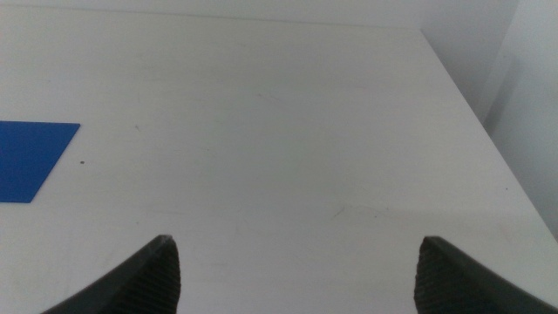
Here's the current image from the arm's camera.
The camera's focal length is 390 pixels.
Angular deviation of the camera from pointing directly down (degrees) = 51
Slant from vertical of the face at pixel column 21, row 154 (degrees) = 90
